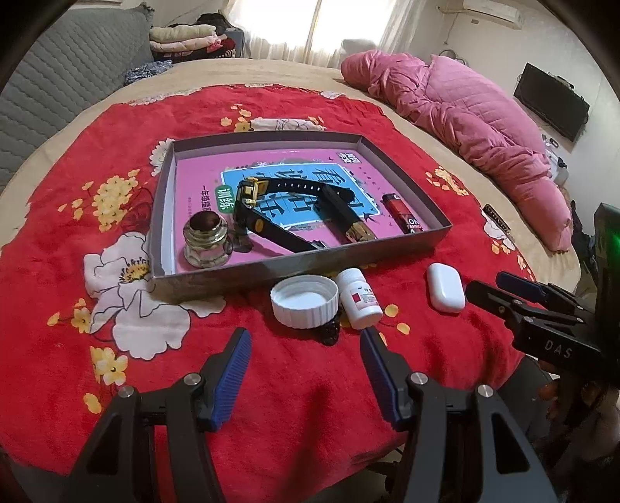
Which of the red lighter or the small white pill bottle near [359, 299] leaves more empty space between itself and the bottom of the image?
the red lighter
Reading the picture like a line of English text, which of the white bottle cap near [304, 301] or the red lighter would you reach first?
the white bottle cap
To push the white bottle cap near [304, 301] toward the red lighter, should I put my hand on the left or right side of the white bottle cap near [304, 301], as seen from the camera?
left
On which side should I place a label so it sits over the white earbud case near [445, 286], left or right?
right
